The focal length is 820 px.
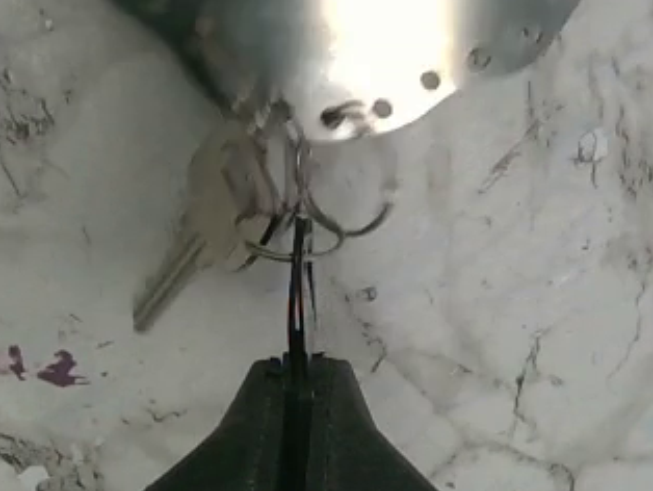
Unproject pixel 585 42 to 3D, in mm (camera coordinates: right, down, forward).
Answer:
(49, -38, 154)

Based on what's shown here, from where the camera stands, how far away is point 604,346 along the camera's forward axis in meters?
0.20

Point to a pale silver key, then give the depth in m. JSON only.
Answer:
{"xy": [196, 234], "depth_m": 0.162}

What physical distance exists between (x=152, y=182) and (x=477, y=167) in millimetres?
64

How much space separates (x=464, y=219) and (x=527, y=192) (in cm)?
1.4

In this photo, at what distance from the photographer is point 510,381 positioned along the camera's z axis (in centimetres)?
20.0

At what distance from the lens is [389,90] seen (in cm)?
15.1

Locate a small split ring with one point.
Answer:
[342, 211]

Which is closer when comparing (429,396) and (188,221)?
(188,221)

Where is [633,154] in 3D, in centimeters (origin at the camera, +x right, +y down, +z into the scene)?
(6.4, -1.9, 17.0)

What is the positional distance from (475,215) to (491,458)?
0.08m

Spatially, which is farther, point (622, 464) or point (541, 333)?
point (622, 464)

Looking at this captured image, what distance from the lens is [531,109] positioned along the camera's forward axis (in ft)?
0.53

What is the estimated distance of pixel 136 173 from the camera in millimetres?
154

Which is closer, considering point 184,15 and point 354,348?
point 184,15

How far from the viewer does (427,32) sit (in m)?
0.15

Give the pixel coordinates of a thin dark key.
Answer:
[298, 288]

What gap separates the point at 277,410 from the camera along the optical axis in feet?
0.37

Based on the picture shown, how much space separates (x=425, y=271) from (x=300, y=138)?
44 mm

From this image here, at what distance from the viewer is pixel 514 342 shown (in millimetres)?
193
